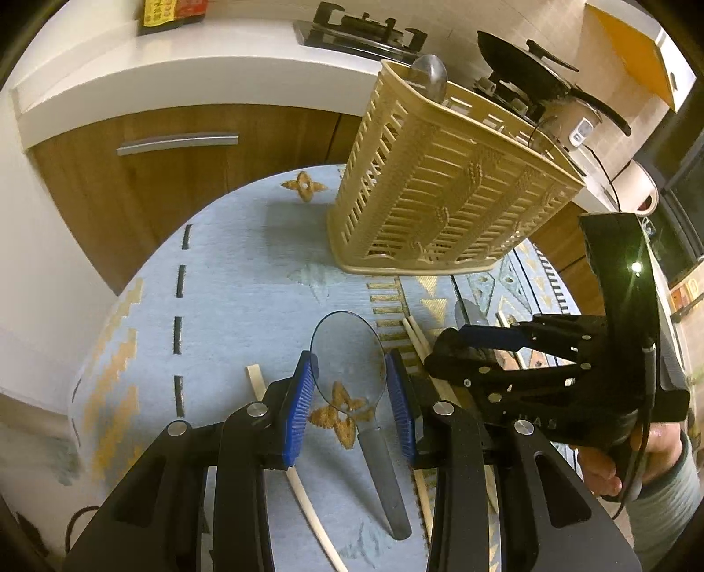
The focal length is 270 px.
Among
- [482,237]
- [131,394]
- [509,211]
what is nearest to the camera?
[131,394]

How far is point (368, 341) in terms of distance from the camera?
0.492ft

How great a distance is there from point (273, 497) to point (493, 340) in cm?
17.7

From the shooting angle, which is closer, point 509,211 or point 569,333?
point 569,333

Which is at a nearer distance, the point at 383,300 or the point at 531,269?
the point at 383,300

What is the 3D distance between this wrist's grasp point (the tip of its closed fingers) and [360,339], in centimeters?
2.0

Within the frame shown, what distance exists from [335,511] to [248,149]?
12.79 inches

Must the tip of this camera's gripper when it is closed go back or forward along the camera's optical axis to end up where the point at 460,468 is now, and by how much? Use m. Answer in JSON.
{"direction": "back", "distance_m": 0.079}

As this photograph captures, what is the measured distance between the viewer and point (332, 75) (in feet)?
0.590

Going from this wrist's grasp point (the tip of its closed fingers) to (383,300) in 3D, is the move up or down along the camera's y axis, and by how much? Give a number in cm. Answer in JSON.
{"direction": "up", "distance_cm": 2.8}

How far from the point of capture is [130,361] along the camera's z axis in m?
0.131

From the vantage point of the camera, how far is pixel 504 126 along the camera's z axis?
0.165m

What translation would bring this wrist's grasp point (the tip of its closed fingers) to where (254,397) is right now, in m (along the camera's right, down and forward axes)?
(-0.059, 0.030, 0.019)

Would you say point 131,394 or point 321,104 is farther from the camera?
point 321,104

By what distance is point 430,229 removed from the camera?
6.89 inches

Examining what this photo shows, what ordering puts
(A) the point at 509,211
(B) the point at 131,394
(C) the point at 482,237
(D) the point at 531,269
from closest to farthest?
(B) the point at 131,394, (A) the point at 509,211, (C) the point at 482,237, (D) the point at 531,269

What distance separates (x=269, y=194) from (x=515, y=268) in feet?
0.935

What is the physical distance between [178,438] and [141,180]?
0.310 metres

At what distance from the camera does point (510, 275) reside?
274mm

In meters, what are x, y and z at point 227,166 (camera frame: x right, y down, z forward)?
(-0.137, -0.139, 0.255)

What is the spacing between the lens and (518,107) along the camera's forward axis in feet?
1.132

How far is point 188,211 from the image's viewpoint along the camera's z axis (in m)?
0.295

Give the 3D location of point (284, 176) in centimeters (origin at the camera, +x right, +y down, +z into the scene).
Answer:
(-6.6, -11.2, 24.1)

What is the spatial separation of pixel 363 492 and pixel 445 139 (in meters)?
0.205

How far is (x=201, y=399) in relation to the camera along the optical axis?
138mm

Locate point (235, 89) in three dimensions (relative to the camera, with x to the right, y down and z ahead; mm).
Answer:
(-100, -175, 169)

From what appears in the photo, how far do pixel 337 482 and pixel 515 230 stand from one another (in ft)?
0.759
